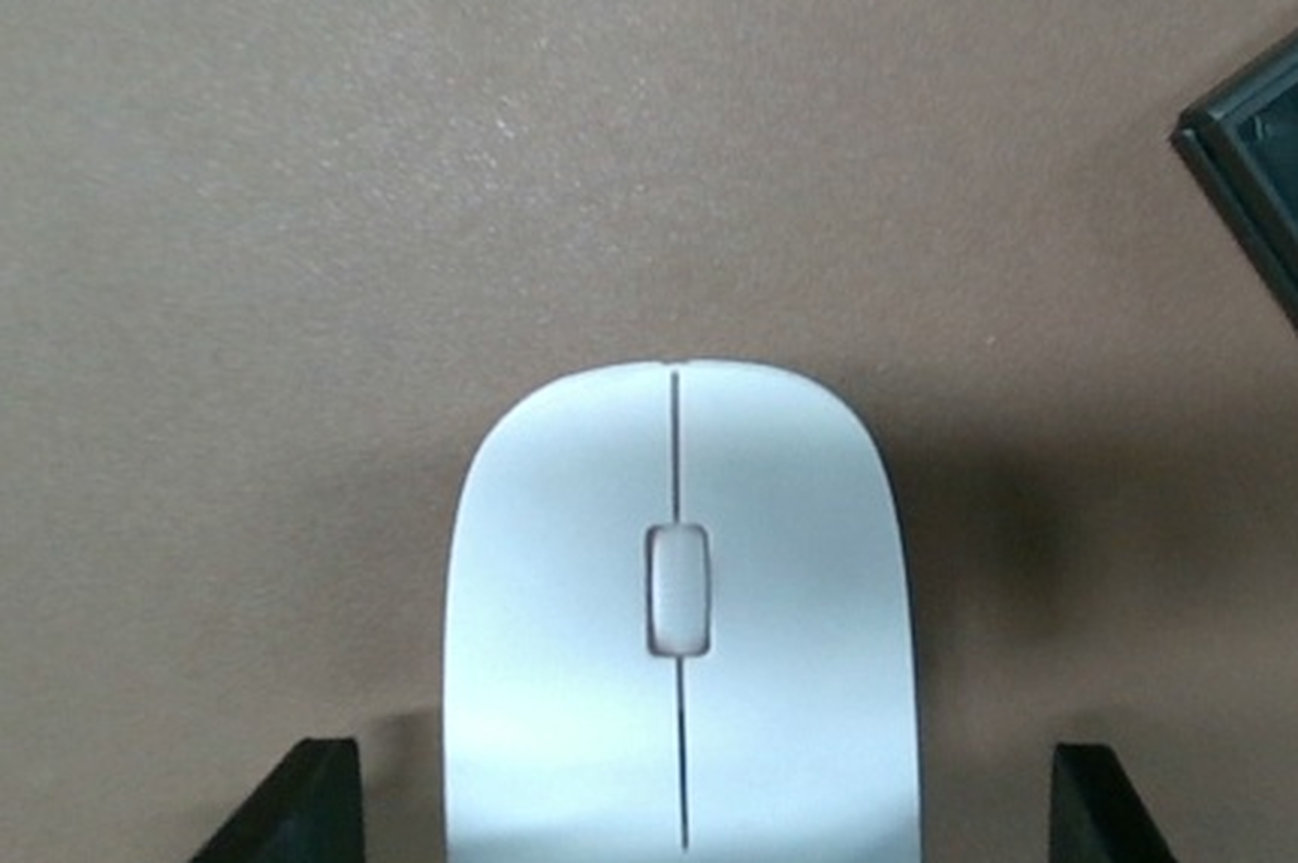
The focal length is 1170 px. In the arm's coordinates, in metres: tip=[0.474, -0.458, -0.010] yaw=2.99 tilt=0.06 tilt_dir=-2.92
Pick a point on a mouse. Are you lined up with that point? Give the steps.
Mouse: pixel (677, 707)
Going straight down, the gripper lands at: (708, 772)
Gap right in the picture ≈ -0.004 m
Gap up in the picture ≈ 0.017 m
Picture right, in the arm's axes = (cos(yaw), sin(yaw)) = (cos(2.99), sin(2.99)) = (-0.989, 0.151)
Picture up, in the arm's axes = (-sin(yaw), cos(yaw)) = (-0.151, -0.989)
Move = gap right · picture right + gap up · picture up = -0.004 · (-0.989, 0.151) + 0.017 · (-0.151, -0.989) = (0.001, -0.017) m
Target = tip + move = (0.474, -0.458) + (0.001, -0.017) = (0.475, -0.475) m
Distance to move = √(0.001² + (-0.017)²) = 0.017 m
Lined up (within 0.02 m)? 0.017 < 0.02, so yes
